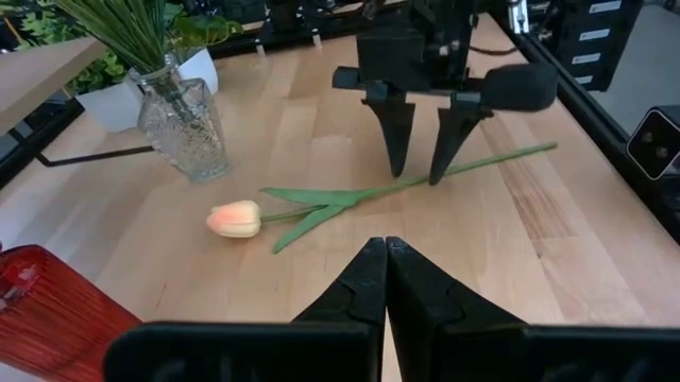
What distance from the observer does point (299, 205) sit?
34.2cm

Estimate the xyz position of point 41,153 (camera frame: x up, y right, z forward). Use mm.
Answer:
(64, -462, 523)

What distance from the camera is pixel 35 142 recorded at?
53.1 centimetres

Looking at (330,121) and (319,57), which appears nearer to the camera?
(330,121)

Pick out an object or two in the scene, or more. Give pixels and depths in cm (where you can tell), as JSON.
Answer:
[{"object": "glass vase", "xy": [182, 127]}, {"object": "stem", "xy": [499, 158], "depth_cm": 33.7}]

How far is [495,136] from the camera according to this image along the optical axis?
36.2cm

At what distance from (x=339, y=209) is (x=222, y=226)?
0.346ft

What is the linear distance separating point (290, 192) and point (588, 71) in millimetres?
646

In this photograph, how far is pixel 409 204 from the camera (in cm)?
31.6

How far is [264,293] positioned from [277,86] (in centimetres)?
36.6

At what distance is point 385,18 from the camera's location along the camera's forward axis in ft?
2.023

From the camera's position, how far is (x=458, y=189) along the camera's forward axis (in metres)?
0.319

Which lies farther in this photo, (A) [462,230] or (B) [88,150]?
(B) [88,150]

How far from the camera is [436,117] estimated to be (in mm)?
406

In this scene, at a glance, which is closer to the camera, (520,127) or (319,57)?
(520,127)

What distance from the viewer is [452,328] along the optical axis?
5.5 centimetres

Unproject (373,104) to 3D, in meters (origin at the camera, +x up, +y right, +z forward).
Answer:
(0.081, 0.027, 0.308)

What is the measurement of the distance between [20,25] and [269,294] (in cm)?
45.8
